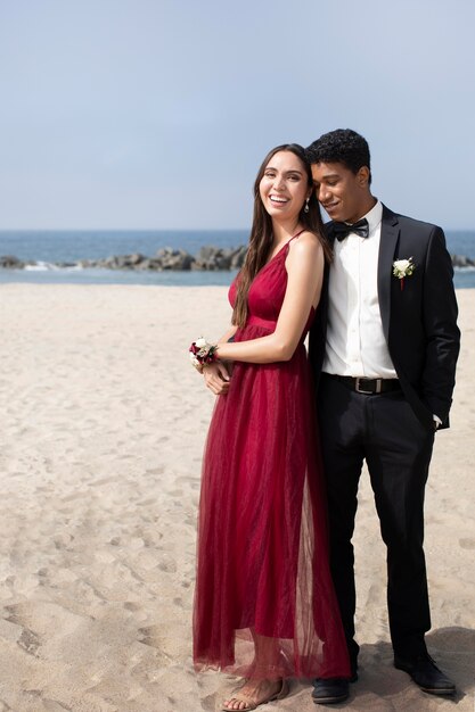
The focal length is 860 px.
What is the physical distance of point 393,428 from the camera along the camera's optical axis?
11.2 ft

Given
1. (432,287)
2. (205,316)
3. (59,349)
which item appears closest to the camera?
(432,287)

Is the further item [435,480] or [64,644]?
[435,480]

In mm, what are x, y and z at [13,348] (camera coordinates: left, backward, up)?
(3440, -13195, 114)

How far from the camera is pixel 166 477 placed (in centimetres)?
680

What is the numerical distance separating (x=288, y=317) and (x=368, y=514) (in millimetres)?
2964

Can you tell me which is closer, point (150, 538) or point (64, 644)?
point (64, 644)

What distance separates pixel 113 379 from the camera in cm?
1081

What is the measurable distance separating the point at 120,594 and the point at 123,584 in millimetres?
149

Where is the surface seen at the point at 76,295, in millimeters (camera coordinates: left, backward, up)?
(4388, -23516, 1665)

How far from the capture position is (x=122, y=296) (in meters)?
23.3

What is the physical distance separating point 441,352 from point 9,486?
13.7 feet

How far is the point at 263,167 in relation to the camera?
3490 mm

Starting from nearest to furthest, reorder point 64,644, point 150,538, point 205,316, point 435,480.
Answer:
point 64,644 → point 150,538 → point 435,480 → point 205,316

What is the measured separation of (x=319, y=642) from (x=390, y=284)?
147 centimetres

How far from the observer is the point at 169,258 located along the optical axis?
1902 inches

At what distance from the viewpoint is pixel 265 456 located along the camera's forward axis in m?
3.42

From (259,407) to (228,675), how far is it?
1257mm

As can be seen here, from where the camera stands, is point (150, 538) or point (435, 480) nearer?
point (150, 538)

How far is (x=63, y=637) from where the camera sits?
4.08 metres

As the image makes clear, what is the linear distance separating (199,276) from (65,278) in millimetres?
6363

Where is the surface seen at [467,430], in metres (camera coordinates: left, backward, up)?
(-2.22, -8.30, -0.72)

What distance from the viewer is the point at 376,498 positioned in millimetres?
3607
